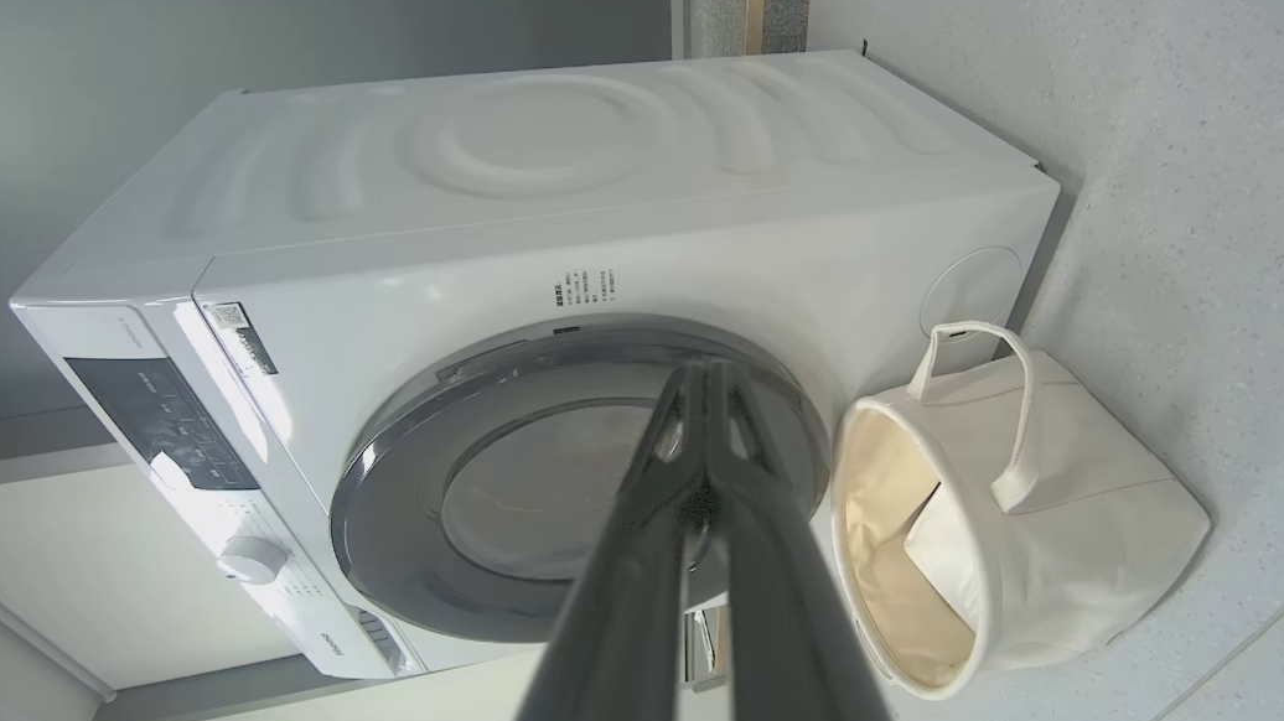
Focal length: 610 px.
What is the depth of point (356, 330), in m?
0.437
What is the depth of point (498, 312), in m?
0.461
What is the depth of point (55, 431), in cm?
113.9
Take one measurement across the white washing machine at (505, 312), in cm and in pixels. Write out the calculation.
Physical span: about 81.9 cm
Opposite edges: (226, 574), (781, 55)
Apparent span = sqrt((781 - 226)^2 + (574 - 55)^2) = 760 px
